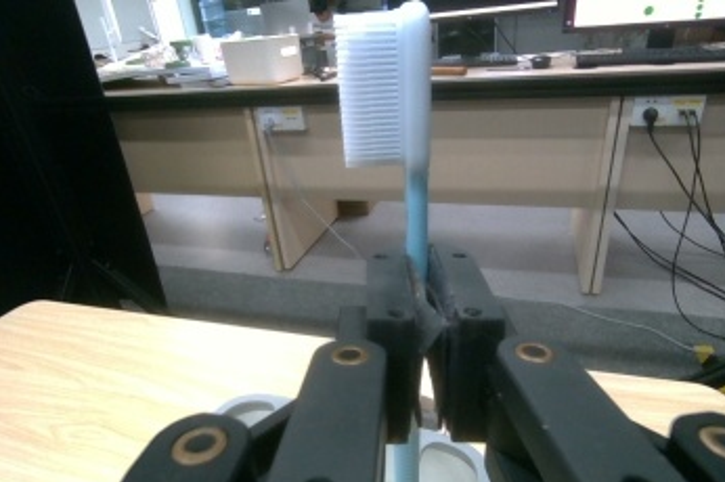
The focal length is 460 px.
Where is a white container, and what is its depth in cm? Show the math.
Location: (262, 57)
Edge pixels: (225, 65), (300, 56)
Span in pixels = √((300 − 225)² + (65 − 56)²) = 76 px
Real span ≈ 25.6 cm
Distance from the camera = focal length × real span / span in pixels = 460 × 25.6 / 76 = 154.9 cm
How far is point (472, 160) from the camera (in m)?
1.468
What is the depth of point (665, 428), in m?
0.346
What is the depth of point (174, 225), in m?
2.448
